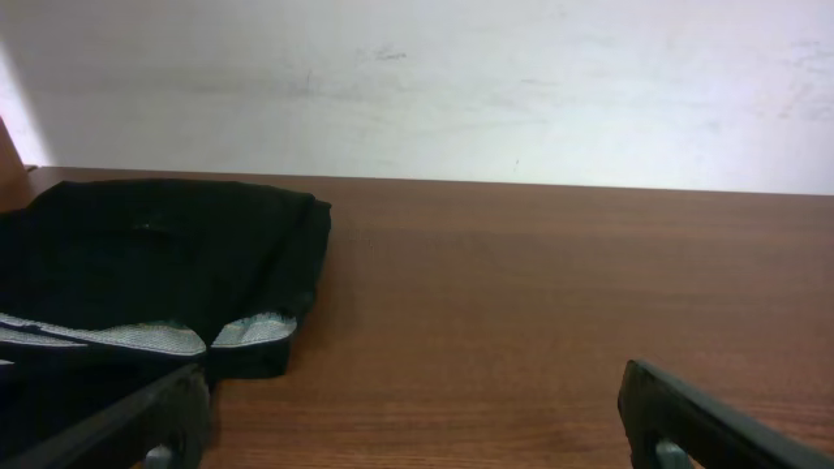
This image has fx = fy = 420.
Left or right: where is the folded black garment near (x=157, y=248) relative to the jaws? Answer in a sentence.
It's left for the folded black garment near (x=157, y=248).
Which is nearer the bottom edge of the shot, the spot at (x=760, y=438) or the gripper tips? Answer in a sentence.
The spot at (x=760, y=438) is nearer the bottom of the shot than the gripper tips.
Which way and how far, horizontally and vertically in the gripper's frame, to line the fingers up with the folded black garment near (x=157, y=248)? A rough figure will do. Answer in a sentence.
It's 8 inches to the left and 3 inches down in the gripper's frame.
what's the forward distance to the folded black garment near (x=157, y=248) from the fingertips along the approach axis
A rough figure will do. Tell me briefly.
About 8 inches along the axis.
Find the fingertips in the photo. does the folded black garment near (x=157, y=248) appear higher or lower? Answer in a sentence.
The folded black garment near (x=157, y=248) is higher in the photo.
